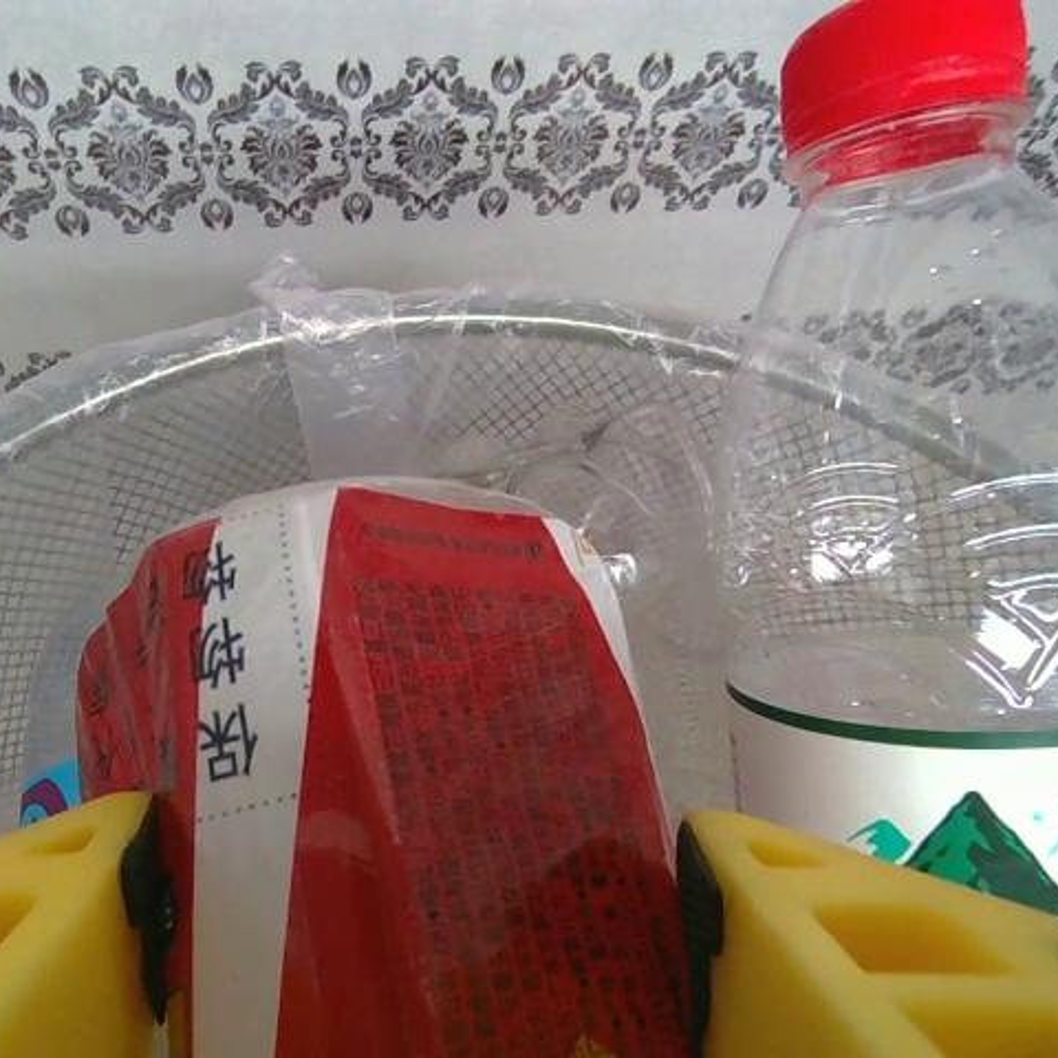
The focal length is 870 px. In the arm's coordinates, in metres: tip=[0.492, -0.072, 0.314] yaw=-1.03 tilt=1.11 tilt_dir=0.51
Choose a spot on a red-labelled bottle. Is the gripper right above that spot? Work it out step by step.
Red-labelled bottle: pixel (435, 750)
Spot straight below the gripper: (427, 852)
Error right in the picture: about 0.000 m
Error up in the picture: about 0.004 m
Picture right, in the arm's axes = (cos(yaw), sin(yaw)) = (cos(-1.03), sin(-1.03)) = (0.515, -0.857)
Picture up, in the arm's axes = (-sin(yaw), cos(yaw)) = (0.857, 0.515)
Move = error right * picture right + error up * picture up = 0.000 * (0.515, -0.857) + 0.004 * (0.857, 0.515) = (0.003, 0.002) m
New position = tip + move = (0.492, -0.072) + (0.003, 0.002) = (0.495, -0.070) m
Length of the move = sqrt(0.003^2 + 0.002^2) = 0.004 m
Lined up (within 0.02 m)? 0.004 < 0.02, so yes
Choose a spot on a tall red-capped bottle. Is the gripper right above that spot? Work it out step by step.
Tall red-capped bottle: pixel (920, 552)
Spot straight below the gripper: (427, 852)
Error right in the picture: about 0.065 m
Error up in the picture: about 0.039 m
Picture right, in the arm's axes = (cos(yaw), sin(yaw)) = (cos(-1.03), sin(-1.03)) = (0.515, -0.857)
Picture up, in the arm's axes = (-sin(yaw), cos(yaw)) = (0.857, 0.515)
Move = error right * picture right + error up * picture up = 0.065 * (0.515, -0.857) + 0.039 * (0.857, 0.515) = (0.067, -0.036) m
New position = tip + move = (0.492, -0.072) + (0.067, -0.036) = (0.559, -0.108) m
Length of the move = sqrt(0.067^2 + (-0.036)^2) = 0.076 m
Lined up (within 0.02 m)? 0.076 >= 0.02, so no
